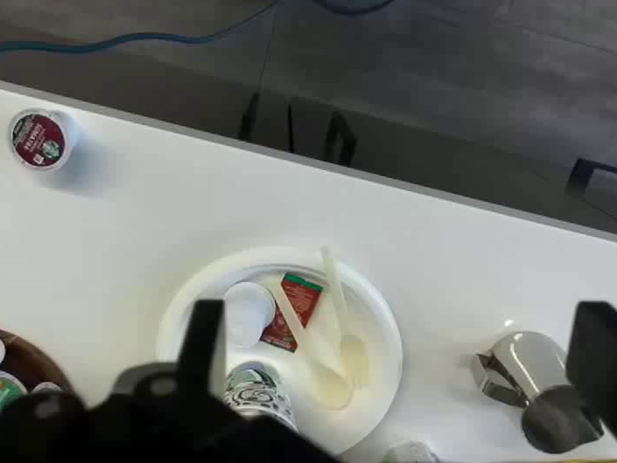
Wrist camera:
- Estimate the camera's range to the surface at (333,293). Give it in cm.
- 57 cm.
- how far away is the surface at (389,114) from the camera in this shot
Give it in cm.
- 140 cm.
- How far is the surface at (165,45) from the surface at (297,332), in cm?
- 95 cm.
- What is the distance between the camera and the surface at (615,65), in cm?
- 138 cm.
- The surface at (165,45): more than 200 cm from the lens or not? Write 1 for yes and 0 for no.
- 0
